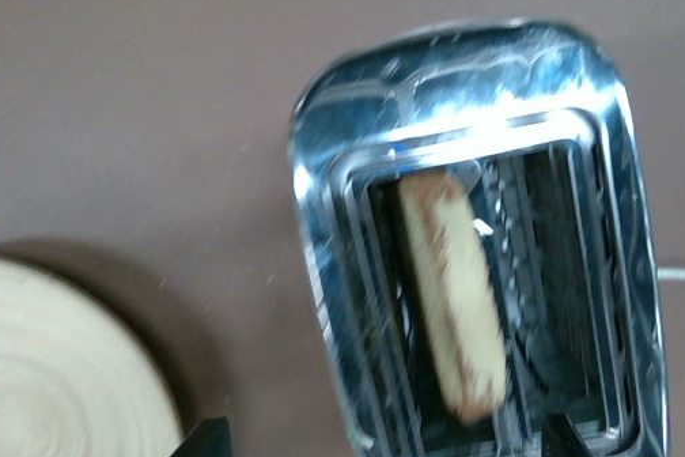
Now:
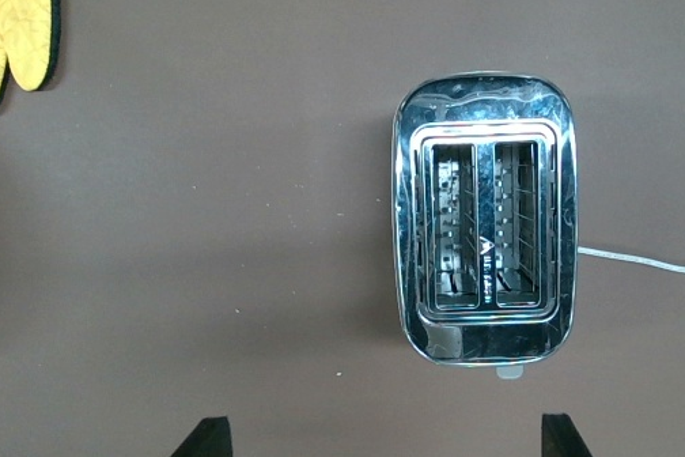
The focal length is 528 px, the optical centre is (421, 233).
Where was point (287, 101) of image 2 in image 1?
[160, 125]
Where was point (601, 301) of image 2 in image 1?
[674, 341]
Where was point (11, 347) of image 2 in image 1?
out of view
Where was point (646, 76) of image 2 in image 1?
out of view
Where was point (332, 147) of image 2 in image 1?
[240, 183]
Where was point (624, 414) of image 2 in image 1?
out of view
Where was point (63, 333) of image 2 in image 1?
out of view
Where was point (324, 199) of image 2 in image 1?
[243, 261]
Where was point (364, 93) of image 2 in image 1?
[273, 93]
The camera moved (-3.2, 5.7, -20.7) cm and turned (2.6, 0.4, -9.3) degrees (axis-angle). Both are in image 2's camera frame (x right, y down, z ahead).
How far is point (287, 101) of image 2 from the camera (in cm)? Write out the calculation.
Same point in image 1: (160, 125)
Lens distortion: small
Corrected for the turn = (160, 125) rotated by (-2.6, -0.4, 9.3) degrees = (177, 109)
Parallax in x = 177 - 287 = -110 px
Pixels from centre = 177 - 421 = -244 px
Depth = (focal length · move right - pixels from centre · move ahead) / parallax = (528 · (-3.2) - (-244) · (-20.7)) / (-110) = (-1689.6 - 5050.8) / (-110) = -6740.4 / (-110) = 61.3 cm
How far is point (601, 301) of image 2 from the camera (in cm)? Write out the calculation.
Same point in image 1: (674, 341)
Lens distortion: small
Corrected for the turn = (674, 341) rotated by (-2.6, -0.4, 9.3) degrees = (650, 405)
Parallax in y = 405 - 301 = 104 px
Pixels from centre = 405 - 233 = 172 px
Depth = (focal length · move down - pixels from centre · move ahead) / parallax = (528 · 5.7 - 172 · (-20.7)) / 104 = (3009.6 - (-3560.4)) / 104 = 6570 / 104 = 63.2 cm
